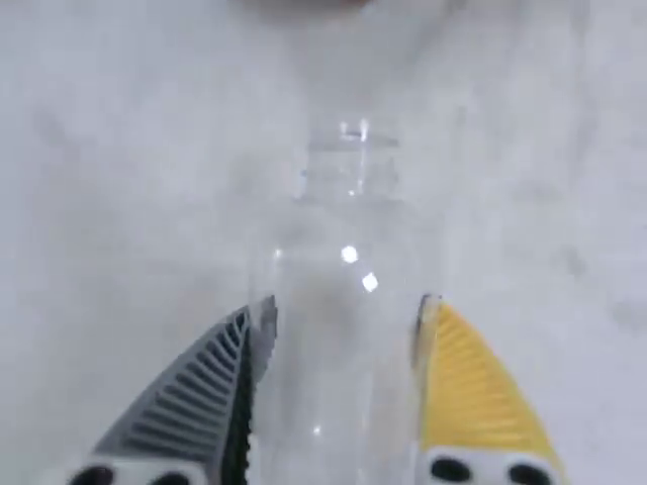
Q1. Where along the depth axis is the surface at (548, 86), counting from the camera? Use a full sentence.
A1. The camera sees the surface at (548, 86) at a depth of 14.5 centimetres.

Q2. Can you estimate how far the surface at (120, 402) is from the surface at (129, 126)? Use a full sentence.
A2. The surface at (120, 402) lies at a distance from the surface at (129, 126) of about 11.2 centimetres.

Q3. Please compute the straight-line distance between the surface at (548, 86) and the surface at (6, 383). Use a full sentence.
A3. Taking depth into account, the surface at (548, 86) and the surface at (6, 383) are 24.5 centimetres apart.

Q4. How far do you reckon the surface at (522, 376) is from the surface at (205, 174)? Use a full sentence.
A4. The surface at (522, 376) and the surface at (205, 174) are 13.4 centimetres apart.

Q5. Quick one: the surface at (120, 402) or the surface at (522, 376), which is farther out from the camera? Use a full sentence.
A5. Of the surface at (522, 376) and the surface at (120, 402), the one with the larger depth is the surface at (120, 402).

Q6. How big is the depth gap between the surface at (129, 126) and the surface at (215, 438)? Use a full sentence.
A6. From the camera, the surface at (129, 126) is more distant than the surface at (215, 438) by 7.6 centimetres.

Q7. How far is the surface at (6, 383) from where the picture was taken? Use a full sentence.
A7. The surface at (6, 383) is at a depth of 20.2 centimetres.

